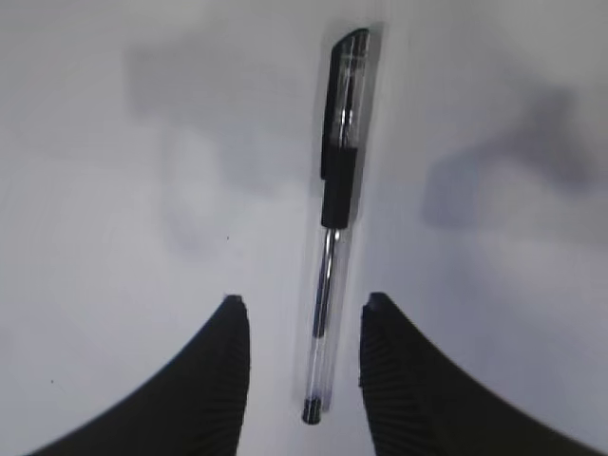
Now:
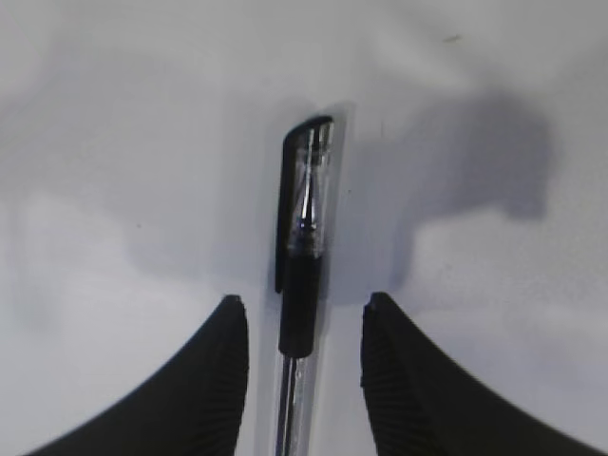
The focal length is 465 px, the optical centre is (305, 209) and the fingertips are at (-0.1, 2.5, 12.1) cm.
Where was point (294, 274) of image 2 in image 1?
[334, 162]
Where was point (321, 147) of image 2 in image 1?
[359, 53]
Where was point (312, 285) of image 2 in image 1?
[348, 171]
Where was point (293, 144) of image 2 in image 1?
[338, 51]
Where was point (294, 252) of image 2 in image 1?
[336, 141]
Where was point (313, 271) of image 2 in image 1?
[349, 158]
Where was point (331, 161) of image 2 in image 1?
[367, 65]
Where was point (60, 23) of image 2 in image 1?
out of view
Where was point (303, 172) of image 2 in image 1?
[345, 75]
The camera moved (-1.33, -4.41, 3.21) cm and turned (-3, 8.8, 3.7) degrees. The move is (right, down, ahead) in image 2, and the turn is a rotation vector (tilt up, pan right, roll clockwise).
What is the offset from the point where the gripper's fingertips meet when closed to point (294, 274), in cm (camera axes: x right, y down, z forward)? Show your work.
Same point in image 1: (334, 162)
Lens distortion: small
Corrected for the turn = (334, 162) rotated by (3, -8.8, -3.7) degrees = (258, 138)
Shift in y = 138 - 274 = -136 px
Pixels from centre = 138 - 209 = -71 px
Depth = (focal length · move down - pixels from centre · move ahead) / shift = (465 · (-4.41) - (-71) · 3.21) / (-136) = (-2050.65 - (-227.91)) / (-136) = -1822.74 / (-136) = 13.4 cm
Right of the camera = (x - centre x) · depth / focal length = (294 - 305) · 13.4 / 465 = -0.3 cm
Down from the camera = (y - centre y) · depth / focal length = (274 - 209) · 13.4 / 465 = 1.9 cm
Offset = (right, down, depth) - fingertips = (-0.3, 1.9, 13.4) - (-0.1, 2.5, 12.1) = (-0.2, -0.6, 1.3) cm
Would closing now pinch that exact spot? maybe
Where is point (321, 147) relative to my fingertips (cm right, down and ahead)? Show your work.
Same point in image 1: (359, 53)
Lens distortion: small
Corrected for the turn = (359, 53) rotated by (3, -8.8, -3.7) degrees = (277, 25)
Shift in y = 25 - 147 = -122 px
Pixels from centre = 25 - 209 = -184 px
Depth = (focal length · move down - pixels from centre · move ahead) / shift = (465 · (-4.41) - (-184) · 3.21) / (-122) = (-2050.65 - (-590.64)) / (-122) = -1460.01 / (-122) = 12.0 cm
Right of the camera = (x - centre x) · depth / focal length = (321 - 305) · 12.0 / 465 = 0.4 cm
Down from the camera = (y - centre y) · depth / focal length = (147 - 209) · 12.0 / 465 = -1.6 cm
Offset = (right, down, depth) - fingertips = (0.4, -1.6, 12.0) - (-0.1, 2.5, 12.1) = (0.5, -4.1, -0.1) cm
Would closing now pinch that exact spot? no
